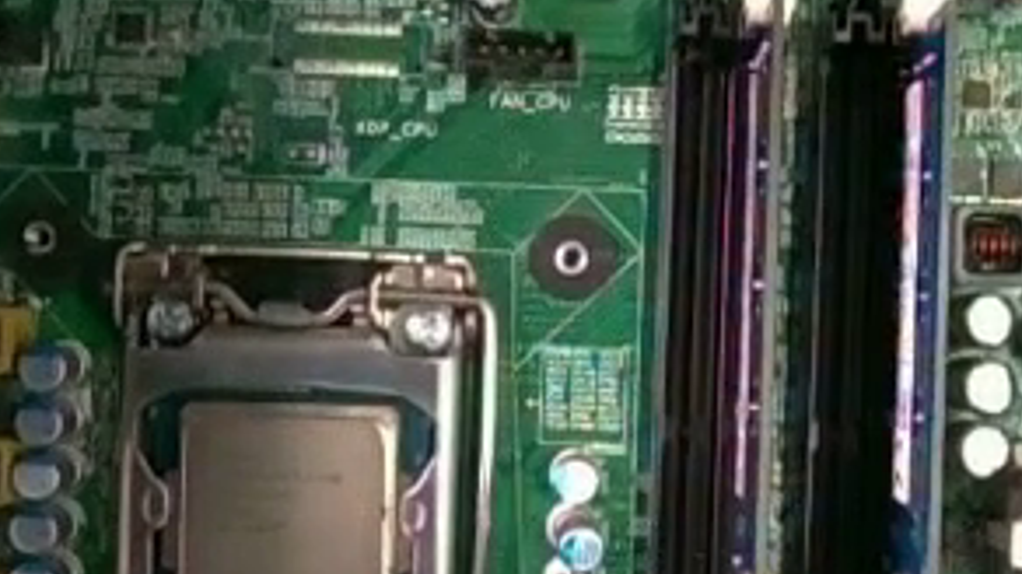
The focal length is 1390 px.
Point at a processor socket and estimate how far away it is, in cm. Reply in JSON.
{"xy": [288, 530], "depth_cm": 18.9}
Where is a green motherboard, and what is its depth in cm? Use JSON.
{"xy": [421, 22], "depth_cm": 19.6}
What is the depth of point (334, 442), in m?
0.19
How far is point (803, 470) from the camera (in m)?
0.19
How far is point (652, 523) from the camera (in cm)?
19.4
